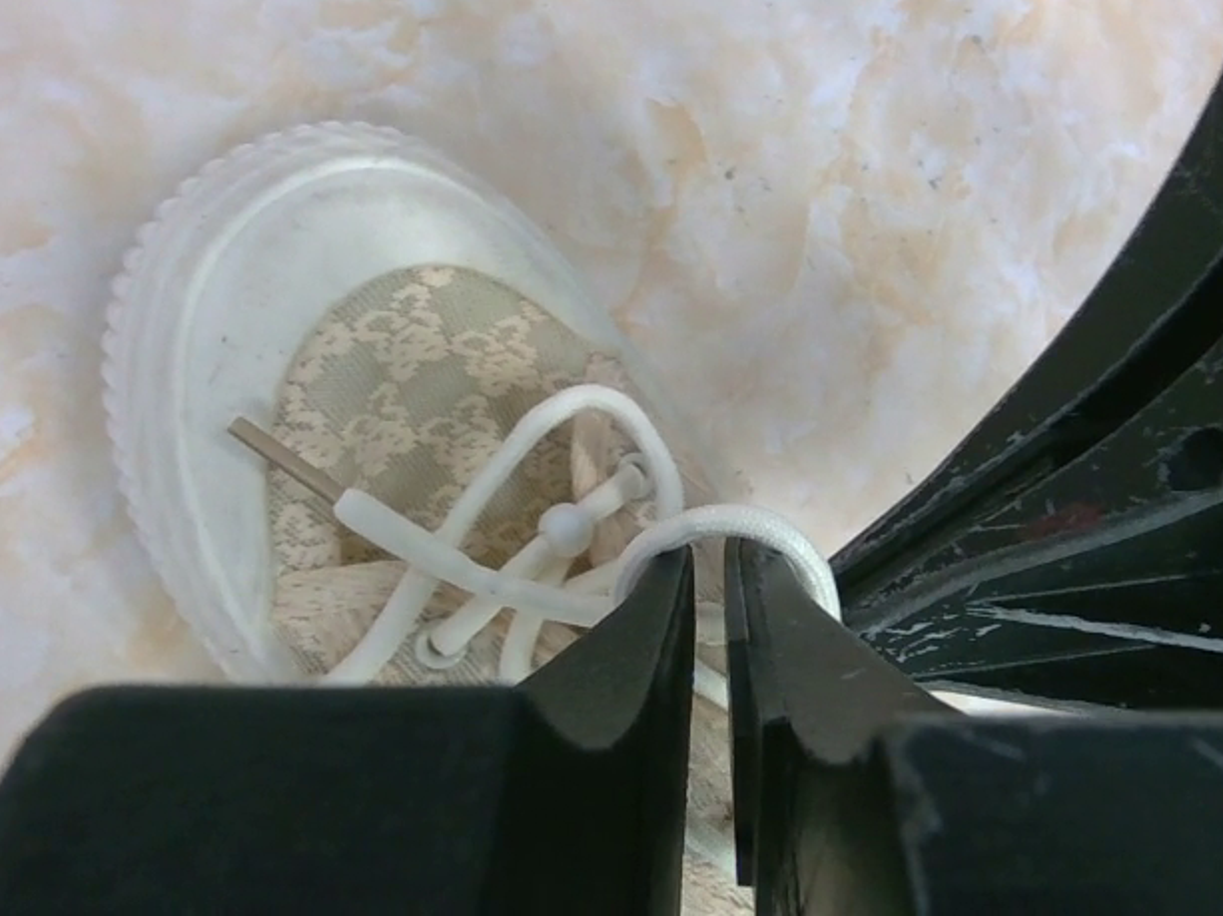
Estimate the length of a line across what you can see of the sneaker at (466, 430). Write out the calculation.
Physical size ≈ 9.2 cm
Edges: (211, 651), (606, 311)
Size in pixels = √((606 − 211)² + (651 − 311)²) = 521 px
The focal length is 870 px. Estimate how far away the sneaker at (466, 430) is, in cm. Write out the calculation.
Distance = focal length × physical size / size in pixels = 870 × 9.2 / 521 = 15.4 cm
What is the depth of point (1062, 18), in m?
0.297
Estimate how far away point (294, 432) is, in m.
0.138
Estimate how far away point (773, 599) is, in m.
0.111
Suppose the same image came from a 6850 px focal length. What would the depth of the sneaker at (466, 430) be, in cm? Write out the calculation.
Distance = focal length × physical size / size in pixels = 6850 × 9.2 / 521 = 121.0 cm
